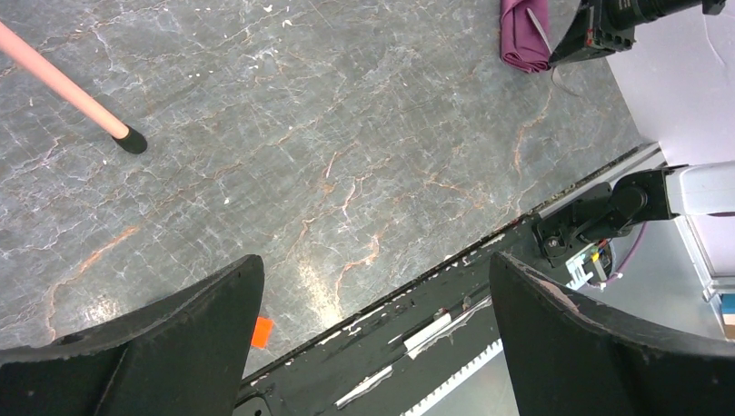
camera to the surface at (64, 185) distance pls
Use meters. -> 0.336 m
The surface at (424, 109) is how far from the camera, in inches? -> 20.2 in
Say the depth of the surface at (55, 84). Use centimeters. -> 27.3 cm
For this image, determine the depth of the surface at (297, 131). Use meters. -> 0.433 m
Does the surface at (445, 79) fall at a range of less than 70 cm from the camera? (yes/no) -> yes
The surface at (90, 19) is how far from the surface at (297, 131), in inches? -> 8.3 in
